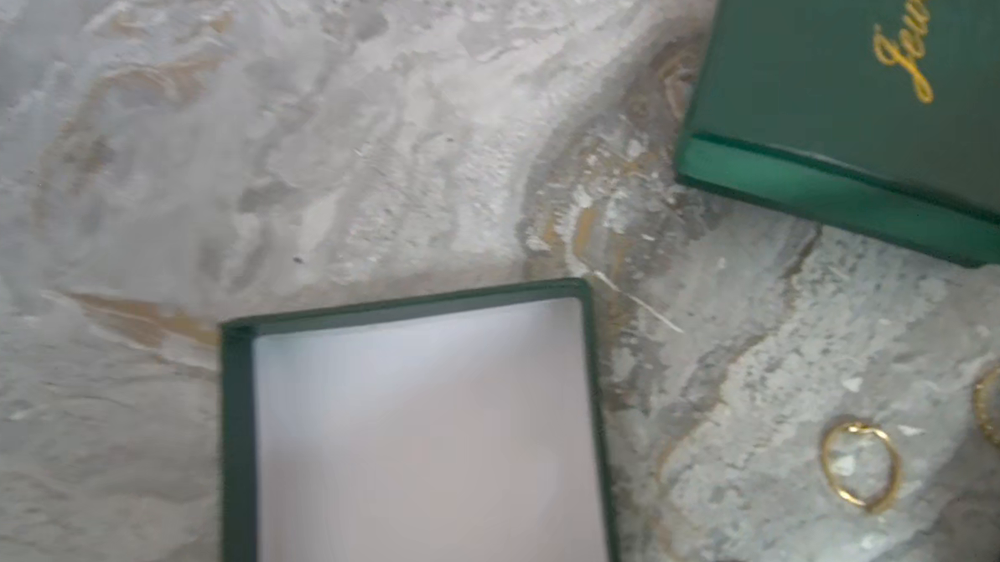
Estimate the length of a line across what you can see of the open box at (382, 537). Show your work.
True size ≈ 9.4 cm
Endpoints: (221, 556), (612, 511)
Apparent size = sqrt((612 - 221)^2 + (556 - 511)^2) = 394 px
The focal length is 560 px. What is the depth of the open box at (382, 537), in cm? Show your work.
Distance = focal length * true size / apparent size = 560 * 9.4 / 394 = 13.4 cm
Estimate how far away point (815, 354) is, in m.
0.145
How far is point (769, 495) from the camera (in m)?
0.138
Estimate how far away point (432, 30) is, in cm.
16.3
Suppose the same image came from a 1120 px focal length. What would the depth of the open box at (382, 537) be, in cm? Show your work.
Distance = focal length * true size / apparent size = 1120 * 9.4 / 394 = 26.7 cm
